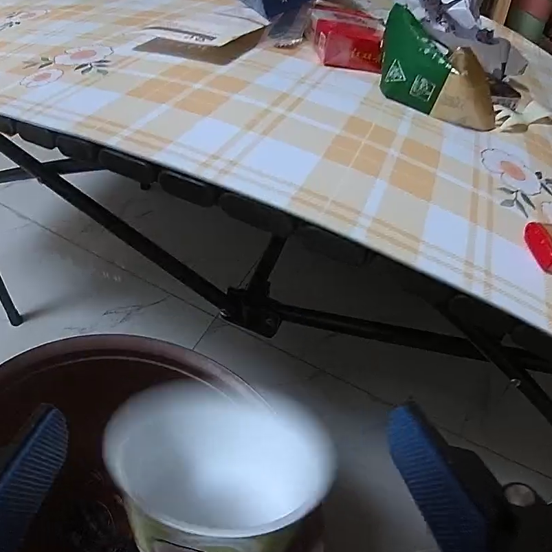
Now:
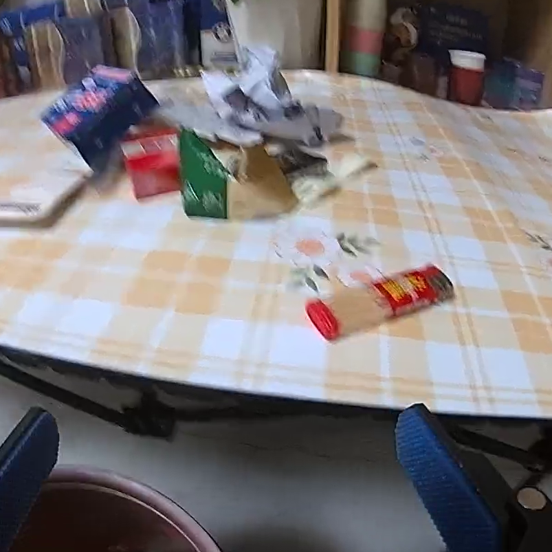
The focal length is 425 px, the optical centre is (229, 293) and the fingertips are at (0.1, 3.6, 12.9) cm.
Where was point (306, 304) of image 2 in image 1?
[527, 224]
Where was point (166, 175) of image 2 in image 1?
[359, 51]
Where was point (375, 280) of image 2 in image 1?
out of view
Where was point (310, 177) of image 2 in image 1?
[504, 106]
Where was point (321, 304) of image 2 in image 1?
[544, 230]
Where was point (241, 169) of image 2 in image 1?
[459, 65]
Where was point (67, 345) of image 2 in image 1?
[256, 183]
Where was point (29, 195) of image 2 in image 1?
[198, 26]
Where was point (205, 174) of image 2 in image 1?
[422, 57]
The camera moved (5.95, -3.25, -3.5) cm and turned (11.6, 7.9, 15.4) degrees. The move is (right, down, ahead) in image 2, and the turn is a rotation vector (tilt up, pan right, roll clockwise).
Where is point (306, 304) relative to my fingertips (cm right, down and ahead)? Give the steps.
Same point in image 1: (527, 224)
Lens distortion: too large to triangulate
Depth ≈ 20.1 cm
Right of the camera = (x - centre x) * depth / focal length = (306 - 229) * 20.1 / 425 = 3.6 cm
Down from the camera = (y - centre y) * depth / focal length = (304 - 293) * 20.1 / 425 = 0.5 cm
Offset = (right, down, depth) - fingertips = (3.6, 0.5, 20.1) - (0.1, 3.6, 12.9) = (3.5, -3.1, 7.2) cm
Between the fingers? no
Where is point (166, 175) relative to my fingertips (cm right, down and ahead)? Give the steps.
Same point in image 1: (359, 51)
Lens distortion: too large to triangulate
Depth ≈ 29.6 cm
Right of the camera ≈ -4.6 cm
Down from the camera ≈ -8.5 cm
Offset = (right, down, depth) - fingertips = (-4.6, -8.5, 29.6) - (0.1, 3.6, 12.9) = (-4.7, -12.1, 16.7) cm
Between the fingers? no
